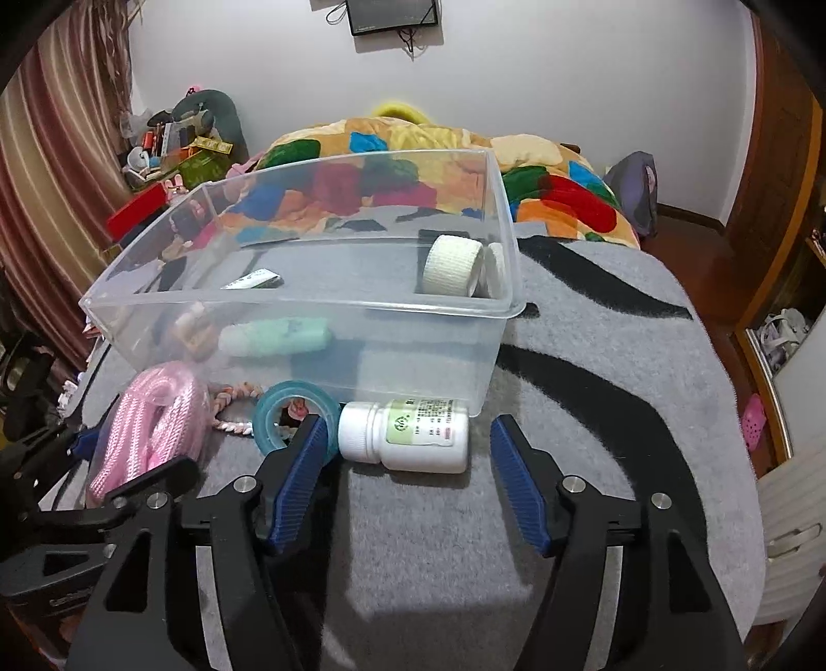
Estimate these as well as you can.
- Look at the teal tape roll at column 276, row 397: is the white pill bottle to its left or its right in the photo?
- Right
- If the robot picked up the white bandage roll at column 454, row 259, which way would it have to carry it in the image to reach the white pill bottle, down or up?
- Down
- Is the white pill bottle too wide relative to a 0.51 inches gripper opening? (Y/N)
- Y
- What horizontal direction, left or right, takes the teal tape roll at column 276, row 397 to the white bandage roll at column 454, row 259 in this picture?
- Right
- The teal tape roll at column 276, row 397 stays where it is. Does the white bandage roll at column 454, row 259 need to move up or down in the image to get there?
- Down
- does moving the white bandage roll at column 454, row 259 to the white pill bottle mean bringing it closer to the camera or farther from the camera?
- Closer
